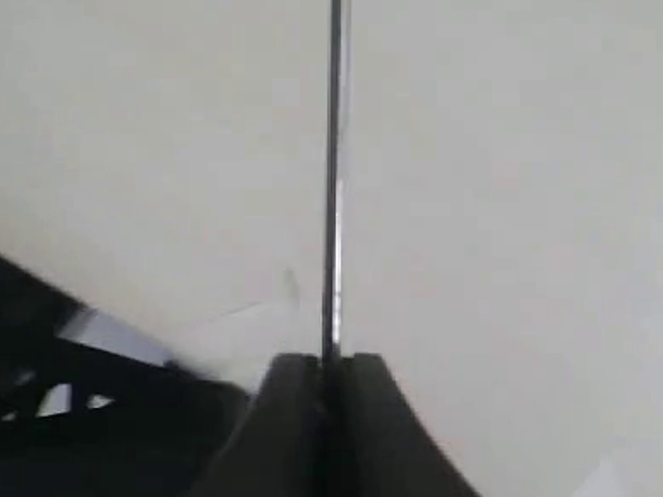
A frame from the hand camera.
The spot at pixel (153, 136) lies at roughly 23.7 centimeters from the camera.
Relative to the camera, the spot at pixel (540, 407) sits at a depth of 26.8 centimeters.
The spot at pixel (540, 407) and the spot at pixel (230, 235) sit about 11.0 centimeters from each other.
